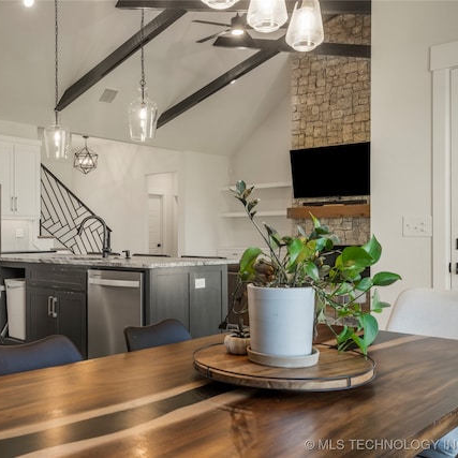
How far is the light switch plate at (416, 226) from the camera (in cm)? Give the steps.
Endpoints: (402, 226), (431, 226)
Physical size ≈ 19.0 cm
Apparent size = 431 − 402 = 29 px
Focal length ≈ 510 px
Depth = focal length × physical size / apparent size = 510 × 19.0 / 29 = 334.1 cm
